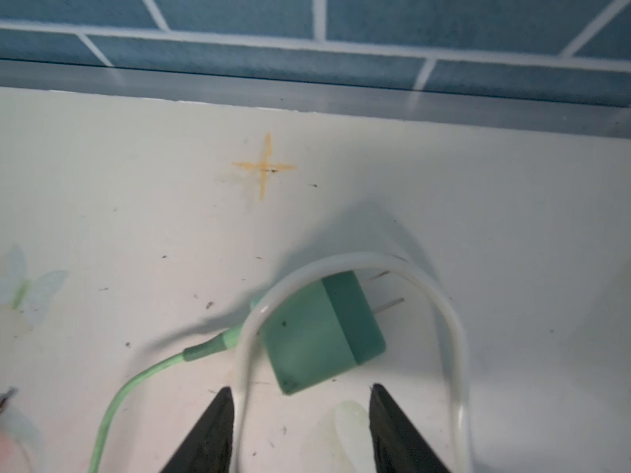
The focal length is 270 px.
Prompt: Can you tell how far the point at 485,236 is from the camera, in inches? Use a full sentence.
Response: Measured from the camera, the point at 485,236 is 5.5 inches away.

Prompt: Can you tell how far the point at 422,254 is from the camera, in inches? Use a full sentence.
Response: Measured from the camera, the point at 422,254 is 5.4 inches away.

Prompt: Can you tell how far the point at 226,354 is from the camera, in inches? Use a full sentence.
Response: Measured from the camera, the point at 226,354 is 5.0 inches away.

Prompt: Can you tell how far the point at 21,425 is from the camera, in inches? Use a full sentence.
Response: Measured from the camera, the point at 21,425 is 4.8 inches away.

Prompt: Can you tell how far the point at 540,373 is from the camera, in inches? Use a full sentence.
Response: Measured from the camera, the point at 540,373 is 5.0 inches away.

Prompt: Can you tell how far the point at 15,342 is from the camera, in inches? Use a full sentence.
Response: Measured from the camera, the point at 15,342 is 5.1 inches away.

